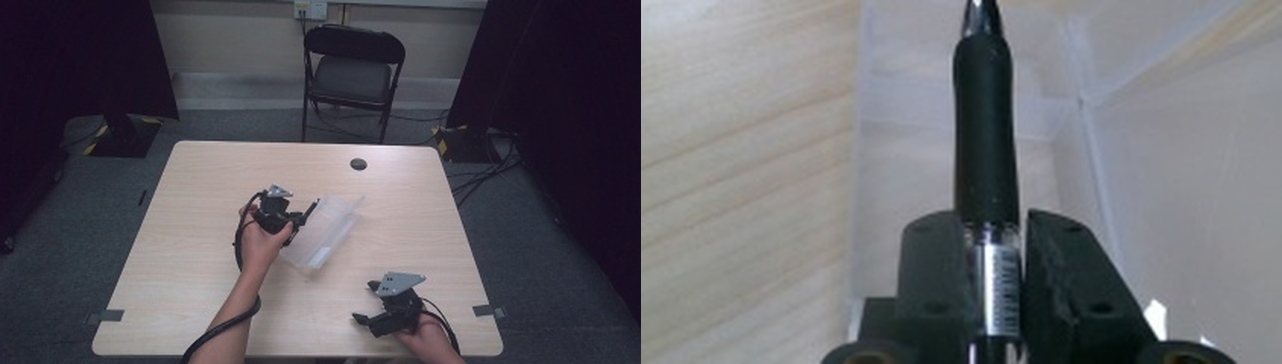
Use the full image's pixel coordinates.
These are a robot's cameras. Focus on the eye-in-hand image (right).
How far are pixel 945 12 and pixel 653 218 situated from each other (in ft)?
0.430

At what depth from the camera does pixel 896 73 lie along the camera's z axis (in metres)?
0.222

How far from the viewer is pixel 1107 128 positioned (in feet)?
0.758

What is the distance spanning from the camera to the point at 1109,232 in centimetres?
20.2

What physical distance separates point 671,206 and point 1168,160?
0.524 ft

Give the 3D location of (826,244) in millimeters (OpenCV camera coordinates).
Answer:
(-39, 18, 178)

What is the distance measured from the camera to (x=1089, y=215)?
20.6cm

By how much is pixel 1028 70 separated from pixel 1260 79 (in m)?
0.079

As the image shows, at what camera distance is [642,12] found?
211mm

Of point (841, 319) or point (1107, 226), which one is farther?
point (1107, 226)

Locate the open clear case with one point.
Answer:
[1245, 209]

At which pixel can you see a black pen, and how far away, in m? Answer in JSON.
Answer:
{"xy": [982, 122], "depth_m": 0.109}

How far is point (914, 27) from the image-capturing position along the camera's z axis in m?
0.236

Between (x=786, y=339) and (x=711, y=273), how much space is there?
28 millimetres

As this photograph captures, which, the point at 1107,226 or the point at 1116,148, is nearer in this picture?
the point at 1107,226

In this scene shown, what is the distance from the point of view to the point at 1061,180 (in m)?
0.212

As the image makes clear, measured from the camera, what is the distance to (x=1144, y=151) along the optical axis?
8.96 inches

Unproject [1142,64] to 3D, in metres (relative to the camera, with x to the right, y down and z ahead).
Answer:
(0.059, -0.038, 0.211)

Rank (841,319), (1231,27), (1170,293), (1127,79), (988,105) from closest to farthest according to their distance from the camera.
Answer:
(988,105), (841,319), (1170,293), (1127,79), (1231,27)
